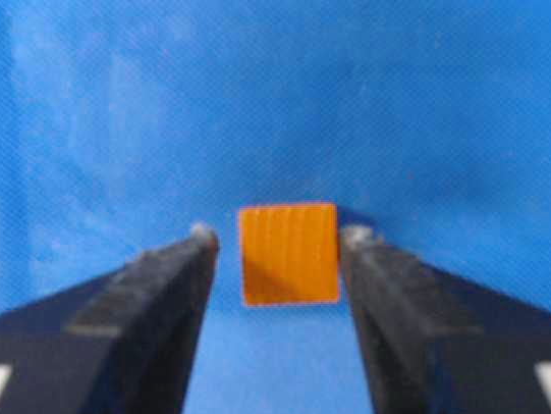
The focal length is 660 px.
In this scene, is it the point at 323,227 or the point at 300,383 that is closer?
the point at 323,227

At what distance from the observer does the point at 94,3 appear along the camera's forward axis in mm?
187

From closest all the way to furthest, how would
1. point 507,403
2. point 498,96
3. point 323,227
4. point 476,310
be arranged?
point 507,403 → point 476,310 → point 323,227 → point 498,96

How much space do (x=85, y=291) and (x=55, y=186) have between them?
0.303 ft

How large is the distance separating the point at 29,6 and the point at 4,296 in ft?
0.271

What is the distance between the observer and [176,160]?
0.623 ft

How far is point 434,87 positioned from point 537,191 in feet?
0.138

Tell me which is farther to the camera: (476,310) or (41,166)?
(41,166)

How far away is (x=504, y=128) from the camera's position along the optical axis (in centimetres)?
18.8

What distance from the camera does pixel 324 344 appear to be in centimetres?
19.3

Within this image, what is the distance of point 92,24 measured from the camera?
0.615ft

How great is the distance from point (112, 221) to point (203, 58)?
0.053 metres

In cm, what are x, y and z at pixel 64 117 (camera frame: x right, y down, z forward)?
(-6.0, -2.5, 18.9)

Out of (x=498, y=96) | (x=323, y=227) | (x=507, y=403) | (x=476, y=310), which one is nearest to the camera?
(x=507, y=403)

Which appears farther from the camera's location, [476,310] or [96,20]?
[96,20]

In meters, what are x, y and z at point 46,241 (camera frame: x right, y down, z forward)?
(-0.066, 0.010, 0.192)

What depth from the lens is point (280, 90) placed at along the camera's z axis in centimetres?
18.8

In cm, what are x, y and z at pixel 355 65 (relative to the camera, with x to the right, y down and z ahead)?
(2.3, -4.0, 18.7)

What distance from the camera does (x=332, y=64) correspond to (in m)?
0.187

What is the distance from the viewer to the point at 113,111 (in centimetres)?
18.9

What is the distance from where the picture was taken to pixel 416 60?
187mm

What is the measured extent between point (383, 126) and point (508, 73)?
0.038 m

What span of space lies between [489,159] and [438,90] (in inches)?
0.97
